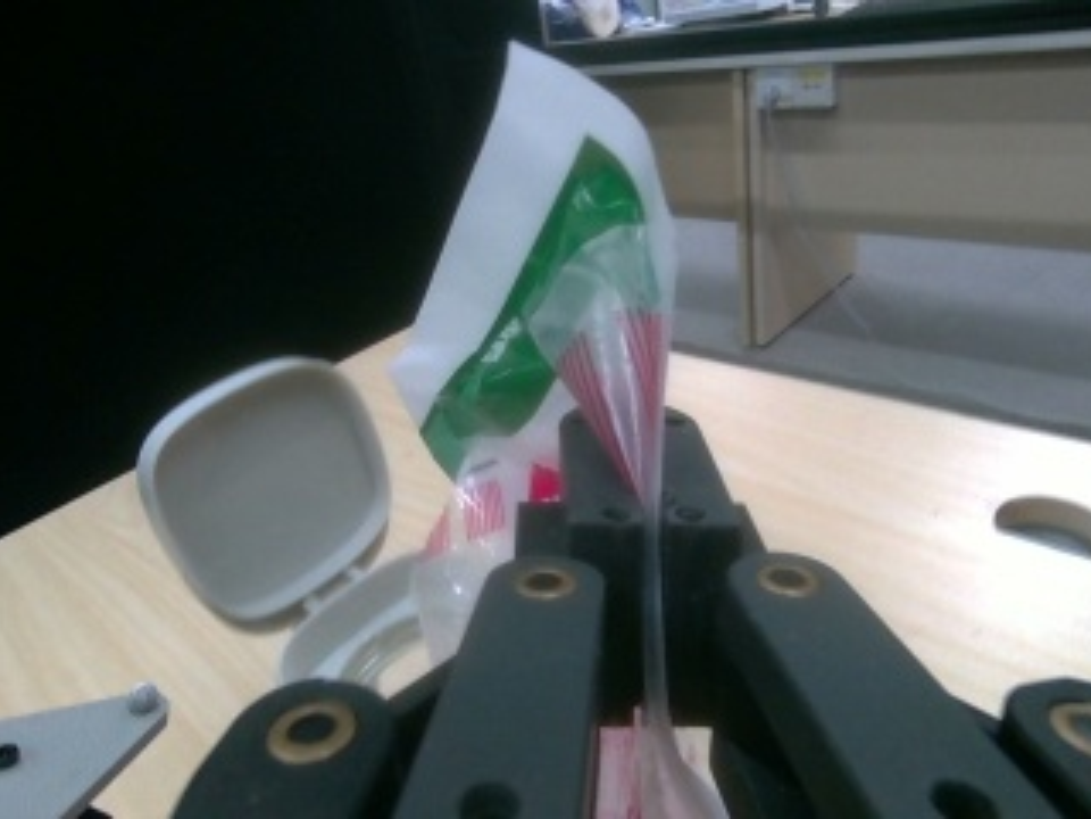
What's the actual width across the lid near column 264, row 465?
7.3 centimeters
